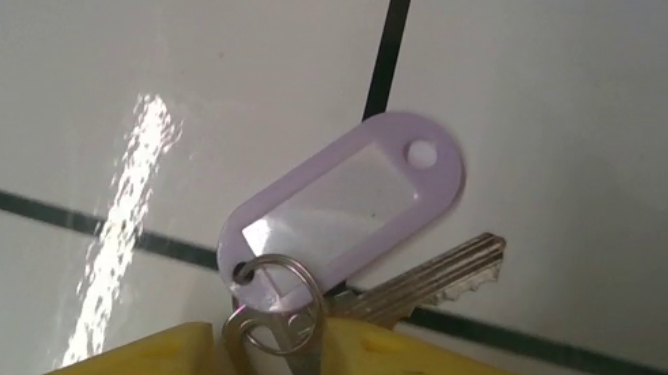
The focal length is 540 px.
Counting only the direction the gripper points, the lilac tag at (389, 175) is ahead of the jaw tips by 2 cm.
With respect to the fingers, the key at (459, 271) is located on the right.
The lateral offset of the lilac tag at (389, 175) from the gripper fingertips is 2 cm right.
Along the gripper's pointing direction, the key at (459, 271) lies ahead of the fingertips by 1 cm.
